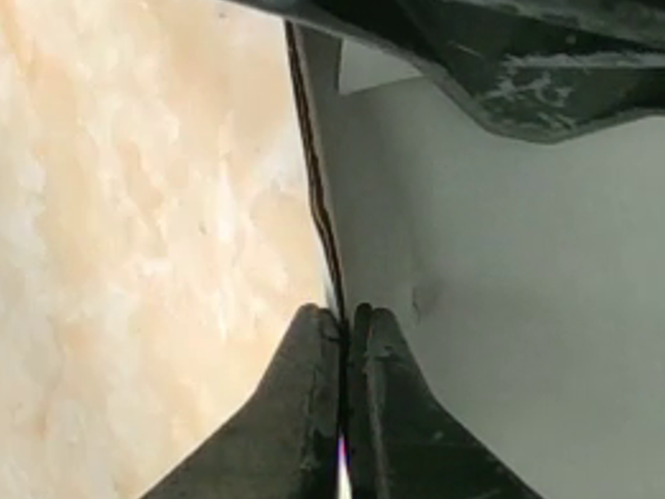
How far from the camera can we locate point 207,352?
12.89 inches

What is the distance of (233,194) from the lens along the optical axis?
300mm

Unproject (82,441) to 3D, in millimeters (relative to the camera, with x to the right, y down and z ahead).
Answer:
(-91, 70, 408)

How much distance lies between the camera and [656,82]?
0.405 ft

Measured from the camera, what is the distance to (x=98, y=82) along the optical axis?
0.342m

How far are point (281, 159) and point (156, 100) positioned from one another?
0.056 m

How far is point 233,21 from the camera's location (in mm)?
282

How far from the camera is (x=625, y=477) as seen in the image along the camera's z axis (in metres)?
0.185

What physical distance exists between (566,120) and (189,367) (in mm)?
222

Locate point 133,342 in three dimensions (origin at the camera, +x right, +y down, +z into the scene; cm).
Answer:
(-6.4, 3.0, 36.1)

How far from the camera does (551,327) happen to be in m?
0.182

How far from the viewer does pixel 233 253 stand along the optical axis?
0.306 meters

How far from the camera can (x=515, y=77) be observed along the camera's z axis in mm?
129

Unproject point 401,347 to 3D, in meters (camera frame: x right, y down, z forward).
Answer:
(0.008, 0.011, 0.128)
